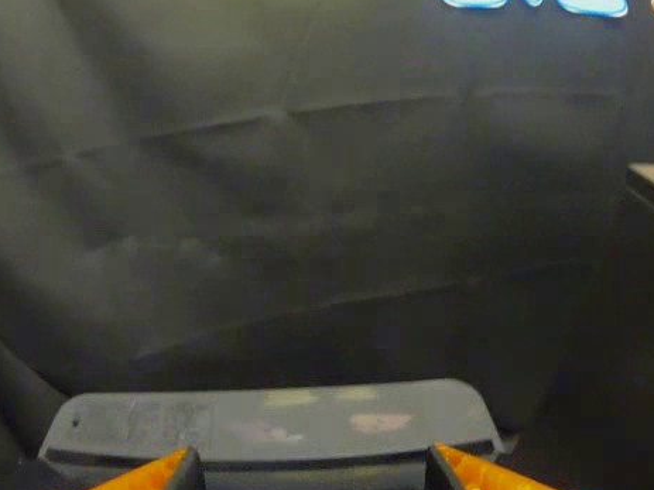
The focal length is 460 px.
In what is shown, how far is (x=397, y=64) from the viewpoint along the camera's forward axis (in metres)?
0.67

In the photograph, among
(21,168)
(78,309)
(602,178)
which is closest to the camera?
(21,168)

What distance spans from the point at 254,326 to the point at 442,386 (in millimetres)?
475

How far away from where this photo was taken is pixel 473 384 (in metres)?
0.92

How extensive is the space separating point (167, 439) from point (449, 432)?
212mm

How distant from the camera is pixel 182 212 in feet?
2.24

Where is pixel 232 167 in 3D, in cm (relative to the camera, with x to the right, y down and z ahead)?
(-14.3, -13.6, 68.2)

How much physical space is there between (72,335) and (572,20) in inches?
41.39

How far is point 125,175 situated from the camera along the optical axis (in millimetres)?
634

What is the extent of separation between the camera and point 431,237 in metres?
0.78

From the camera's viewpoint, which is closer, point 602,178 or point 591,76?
point 591,76

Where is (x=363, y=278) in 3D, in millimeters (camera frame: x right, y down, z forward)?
(63, 66, 788)

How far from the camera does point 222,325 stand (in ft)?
2.48

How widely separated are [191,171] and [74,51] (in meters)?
0.28

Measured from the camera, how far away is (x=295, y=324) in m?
0.79

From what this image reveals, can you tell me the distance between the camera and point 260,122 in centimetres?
66.8

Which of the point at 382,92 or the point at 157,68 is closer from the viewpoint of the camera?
the point at 157,68
